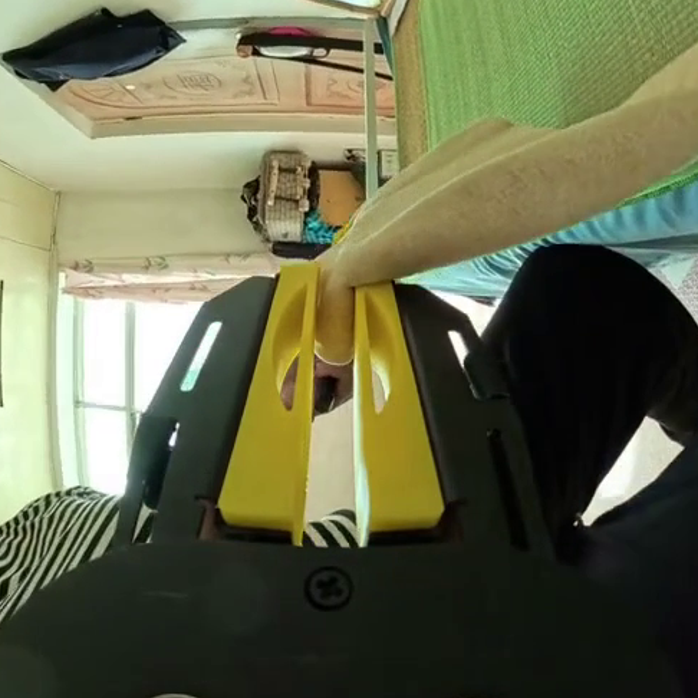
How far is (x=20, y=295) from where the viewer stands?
8.713ft

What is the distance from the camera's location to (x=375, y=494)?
6.8cm

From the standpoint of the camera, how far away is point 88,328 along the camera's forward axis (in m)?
3.287

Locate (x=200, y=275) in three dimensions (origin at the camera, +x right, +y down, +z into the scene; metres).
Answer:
(-1.144, -0.543, 2.935)

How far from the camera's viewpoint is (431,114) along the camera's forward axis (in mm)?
710

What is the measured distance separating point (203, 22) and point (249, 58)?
0.300 meters

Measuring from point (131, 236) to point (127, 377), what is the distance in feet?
4.125

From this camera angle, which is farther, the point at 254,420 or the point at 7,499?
the point at 7,499

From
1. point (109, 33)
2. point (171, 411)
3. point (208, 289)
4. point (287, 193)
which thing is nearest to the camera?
point (171, 411)

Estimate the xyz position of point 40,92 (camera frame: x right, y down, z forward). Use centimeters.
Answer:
(-154.4, -119.7, 136.6)

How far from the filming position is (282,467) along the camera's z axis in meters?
0.071

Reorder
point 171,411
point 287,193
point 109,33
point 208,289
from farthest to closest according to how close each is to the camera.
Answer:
point 208,289 → point 287,193 → point 109,33 → point 171,411

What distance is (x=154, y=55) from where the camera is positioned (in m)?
1.045

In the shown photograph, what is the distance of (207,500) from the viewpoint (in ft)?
0.213

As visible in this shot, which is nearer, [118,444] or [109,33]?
[109,33]

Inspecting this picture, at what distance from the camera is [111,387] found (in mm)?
3363

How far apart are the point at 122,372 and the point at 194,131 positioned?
2.332 meters

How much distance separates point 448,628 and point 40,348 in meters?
4.021

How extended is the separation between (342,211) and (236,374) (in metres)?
2.442

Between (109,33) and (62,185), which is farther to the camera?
(62,185)

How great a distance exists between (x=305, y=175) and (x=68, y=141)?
5.215 feet

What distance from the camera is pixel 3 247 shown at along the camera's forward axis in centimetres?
237.6

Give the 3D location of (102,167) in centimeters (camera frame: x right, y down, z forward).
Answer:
(-180.5, -125.6, 240.1)
